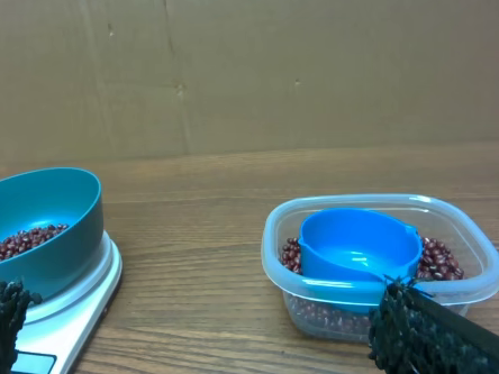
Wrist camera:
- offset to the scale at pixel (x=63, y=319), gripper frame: 0.12 metres left; 0.18 metres down; 0.16 metres forward
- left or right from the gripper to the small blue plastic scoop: Right
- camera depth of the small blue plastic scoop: 0.31 metres
